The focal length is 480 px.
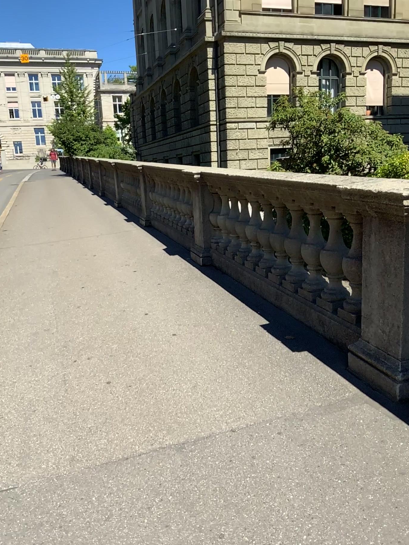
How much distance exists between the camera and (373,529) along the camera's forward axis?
1.69 m

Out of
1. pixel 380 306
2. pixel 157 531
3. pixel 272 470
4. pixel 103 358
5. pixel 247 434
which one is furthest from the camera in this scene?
pixel 103 358

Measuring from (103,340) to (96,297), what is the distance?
941mm

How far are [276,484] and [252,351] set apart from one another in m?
1.27

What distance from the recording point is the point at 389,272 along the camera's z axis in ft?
7.96

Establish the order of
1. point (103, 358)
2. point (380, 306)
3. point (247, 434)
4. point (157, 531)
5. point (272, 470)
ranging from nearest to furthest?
point (157, 531) → point (272, 470) → point (247, 434) → point (380, 306) → point (103, 358)

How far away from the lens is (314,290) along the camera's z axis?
342cm

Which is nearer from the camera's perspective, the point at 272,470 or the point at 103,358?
the point at 272,470

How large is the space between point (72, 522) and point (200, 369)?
1279mm

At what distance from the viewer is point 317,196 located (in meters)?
3.04

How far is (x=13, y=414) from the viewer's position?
8.45 ft

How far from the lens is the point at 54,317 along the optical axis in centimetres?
395

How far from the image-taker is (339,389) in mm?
2611

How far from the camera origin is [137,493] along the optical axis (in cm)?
193

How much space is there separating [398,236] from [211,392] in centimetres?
128

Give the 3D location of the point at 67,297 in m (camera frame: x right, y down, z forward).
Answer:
(-1.25, 0.23, 4.38)

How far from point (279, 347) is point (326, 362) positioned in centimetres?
36

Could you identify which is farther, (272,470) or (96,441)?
(96,441)

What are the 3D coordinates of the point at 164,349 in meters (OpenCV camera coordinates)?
(-0.28, 0.52, 3.27)

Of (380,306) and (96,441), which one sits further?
(380,306)

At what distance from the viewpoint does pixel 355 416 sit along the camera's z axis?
2354mm

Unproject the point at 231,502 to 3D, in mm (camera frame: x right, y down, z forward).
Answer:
(105, 886, 1853)

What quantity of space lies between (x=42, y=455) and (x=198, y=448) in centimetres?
72
